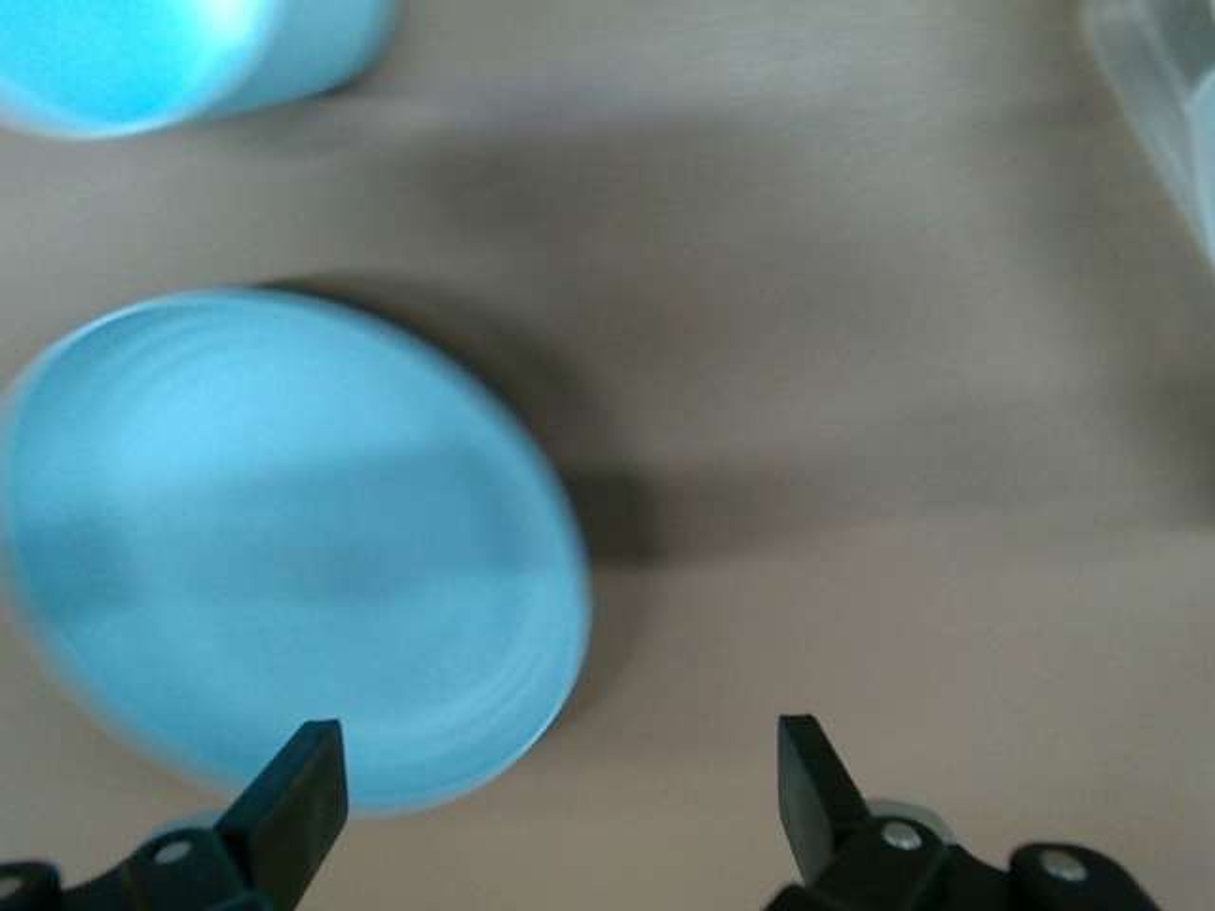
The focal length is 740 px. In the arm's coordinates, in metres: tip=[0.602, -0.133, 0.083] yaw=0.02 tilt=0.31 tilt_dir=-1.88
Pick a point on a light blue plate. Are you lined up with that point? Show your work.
Light blue plate: pixel (280, 520)
Going straight down, the gripper lands at: (606, 520)
Gap right in the image ≈ -0.118 m
Gap up in the image ≈ -0.004 m
Image right, in the arm's axes = (cos(yaw), sin(yaw)) = (cos(0.02), sin(0.02)) = (1.000, 0.020)
Image up, in the arm's axes = (-sin(yaw), cos(yaw)) = (-0.020, 1.000)
Move = gap right × image right + gap up × image up = -0.118 × (1.000, 0.020) + (-0.004) × (-0.020, 1.000) = (-0.118, -0.006) m
Target = tip + move = (0.602, -0.133) + (-0.118, -0.006) = (0.484, -0.139) m
Length of the move = √((-0.118)² + (-0.006)²) = 0.118 m
Lined up (within 0.02 m)? 0.118 ≥ 0.02, so no
